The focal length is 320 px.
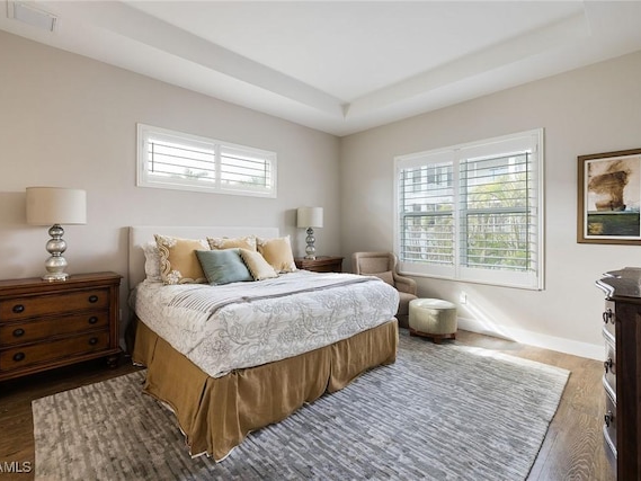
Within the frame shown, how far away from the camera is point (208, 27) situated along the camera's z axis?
2801 mm

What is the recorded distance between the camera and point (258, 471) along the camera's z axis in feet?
5.26

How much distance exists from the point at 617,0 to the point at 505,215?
196 centimetres

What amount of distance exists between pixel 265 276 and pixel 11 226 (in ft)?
6.83

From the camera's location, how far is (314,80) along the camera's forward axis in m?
3.79

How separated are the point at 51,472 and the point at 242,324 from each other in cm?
114

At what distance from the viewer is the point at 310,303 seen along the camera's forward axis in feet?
7.21

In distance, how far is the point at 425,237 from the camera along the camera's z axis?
14.3ft

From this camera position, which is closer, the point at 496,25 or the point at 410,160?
the point at 496,25

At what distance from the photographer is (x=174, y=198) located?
136 inches

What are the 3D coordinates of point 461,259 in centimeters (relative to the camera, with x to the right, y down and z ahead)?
(174, 24, 401)

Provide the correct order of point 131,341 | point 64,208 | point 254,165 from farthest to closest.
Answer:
point 254,165 > point 131,341 > point 64,208

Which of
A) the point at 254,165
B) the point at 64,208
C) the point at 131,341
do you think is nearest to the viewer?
the point at 64,208

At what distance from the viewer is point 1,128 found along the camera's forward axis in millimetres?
2491

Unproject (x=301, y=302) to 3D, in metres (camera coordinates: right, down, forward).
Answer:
(-0.13, 0.42, 2.16)

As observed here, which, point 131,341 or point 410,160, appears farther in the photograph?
point 410,160

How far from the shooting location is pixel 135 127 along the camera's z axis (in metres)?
3.18

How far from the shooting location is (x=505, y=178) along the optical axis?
364cm

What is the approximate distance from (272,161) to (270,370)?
10.0 feet

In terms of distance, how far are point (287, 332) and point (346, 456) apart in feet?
2.43

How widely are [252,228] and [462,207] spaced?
103 inches

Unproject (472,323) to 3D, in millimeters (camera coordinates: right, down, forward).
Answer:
(1829, 1006, 3894)

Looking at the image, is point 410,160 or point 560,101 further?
point 410,160
